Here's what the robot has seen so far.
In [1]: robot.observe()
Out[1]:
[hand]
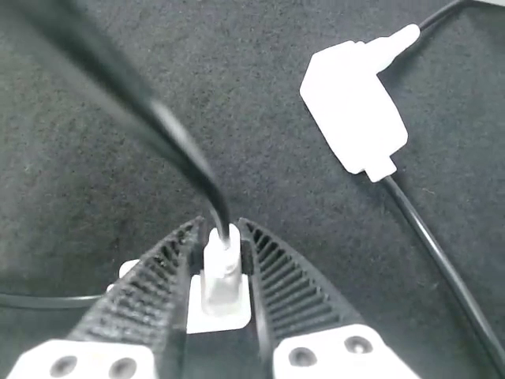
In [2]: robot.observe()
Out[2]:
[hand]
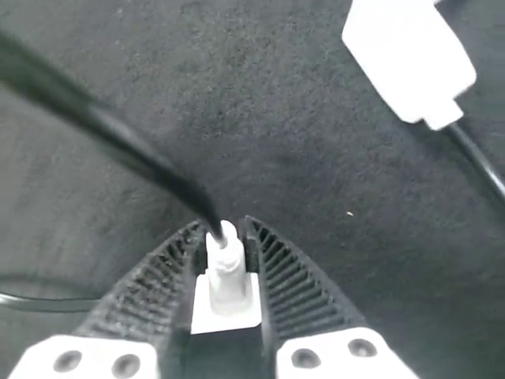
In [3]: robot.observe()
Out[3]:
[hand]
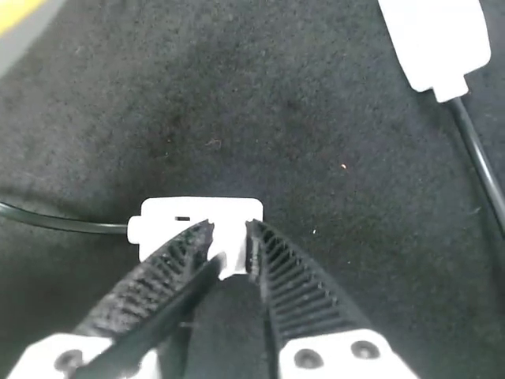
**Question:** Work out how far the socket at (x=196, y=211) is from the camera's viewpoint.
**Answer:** 5.3 inches.

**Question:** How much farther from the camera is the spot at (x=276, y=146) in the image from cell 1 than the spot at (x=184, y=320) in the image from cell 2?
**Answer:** 2.9 inches.

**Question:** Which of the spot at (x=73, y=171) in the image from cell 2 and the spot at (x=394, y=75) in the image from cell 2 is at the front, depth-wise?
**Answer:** The spot at (x=394, y=75) in the image from cell 2.

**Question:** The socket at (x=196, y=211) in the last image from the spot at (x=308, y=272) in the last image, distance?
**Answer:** 2.0 inches.

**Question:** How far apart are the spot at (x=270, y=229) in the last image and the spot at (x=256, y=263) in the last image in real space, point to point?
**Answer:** 0.5 inches.

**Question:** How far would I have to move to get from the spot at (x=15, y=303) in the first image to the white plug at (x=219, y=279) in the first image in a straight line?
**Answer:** 4.0 inches.

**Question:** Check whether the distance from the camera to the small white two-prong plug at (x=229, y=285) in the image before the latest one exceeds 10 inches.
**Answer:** No.

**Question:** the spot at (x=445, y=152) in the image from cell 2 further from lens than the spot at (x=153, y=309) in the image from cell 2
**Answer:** Yes.

